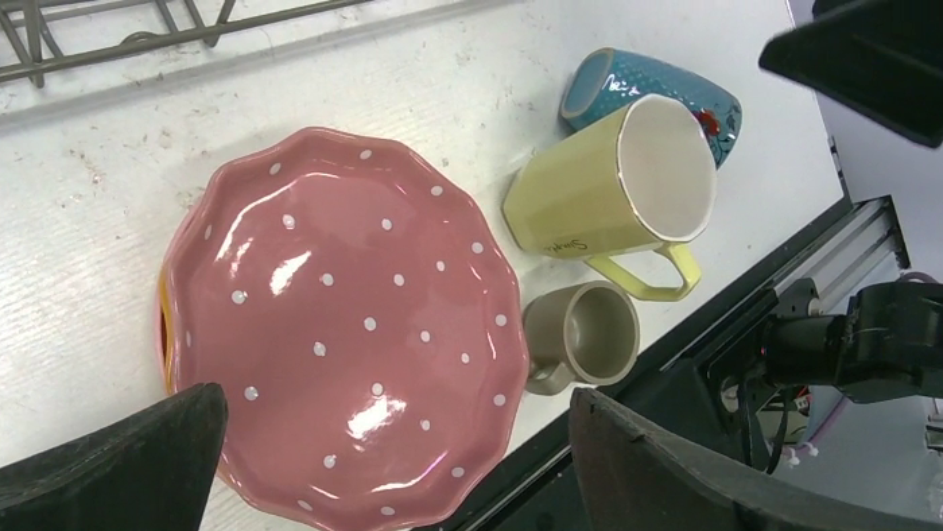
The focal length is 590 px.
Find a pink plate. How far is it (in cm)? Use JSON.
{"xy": [341, 310], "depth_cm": 28.7}
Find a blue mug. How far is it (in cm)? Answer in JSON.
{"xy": [619, 74], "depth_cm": 38.1}
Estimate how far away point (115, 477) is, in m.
0.10
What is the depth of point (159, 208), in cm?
29.4
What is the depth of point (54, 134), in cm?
27.3
